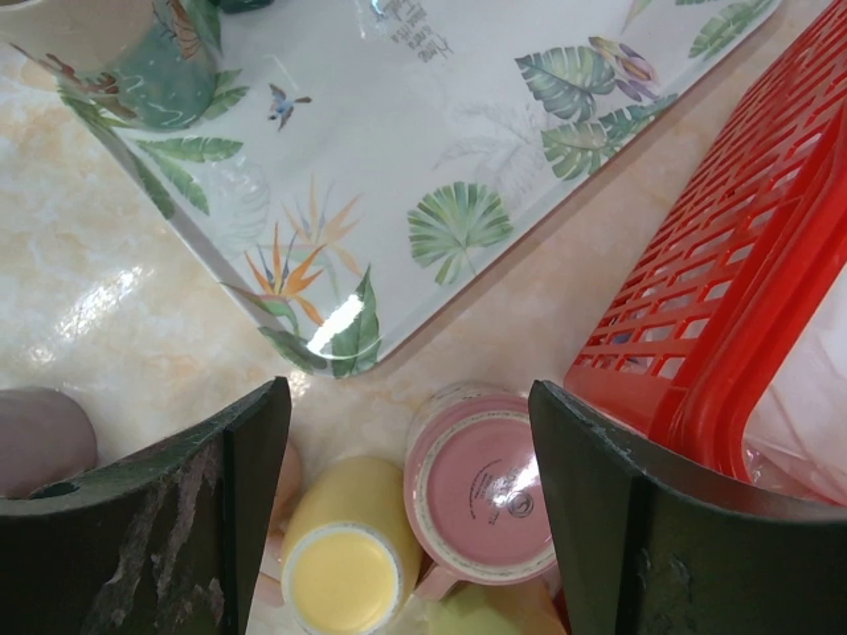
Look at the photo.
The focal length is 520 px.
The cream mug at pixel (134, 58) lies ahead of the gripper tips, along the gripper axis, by 19.9 cm.
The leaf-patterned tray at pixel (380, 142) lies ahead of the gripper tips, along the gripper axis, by 24.1 cm.
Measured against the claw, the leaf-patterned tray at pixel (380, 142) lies left.
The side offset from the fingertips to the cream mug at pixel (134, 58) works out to 14.7 cm to the left.
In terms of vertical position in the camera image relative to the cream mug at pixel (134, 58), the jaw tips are further down.
